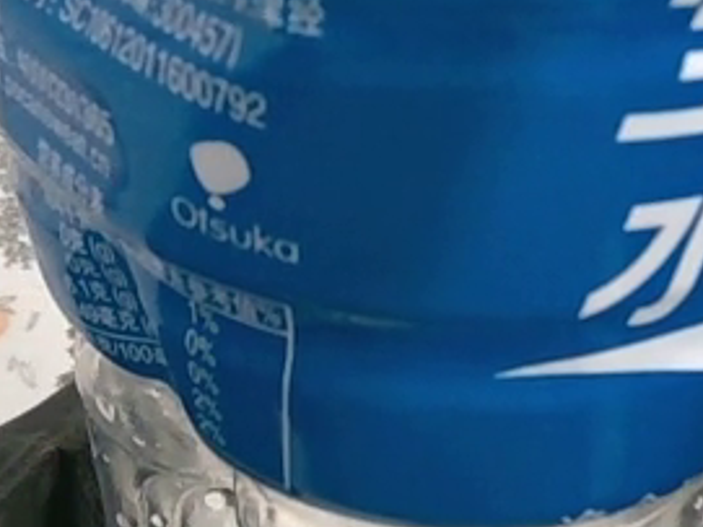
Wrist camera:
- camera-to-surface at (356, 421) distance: 67 mm.
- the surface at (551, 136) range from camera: 57 mm.
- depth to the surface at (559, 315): 62 mm.
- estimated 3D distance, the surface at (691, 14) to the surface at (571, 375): 23 mm.
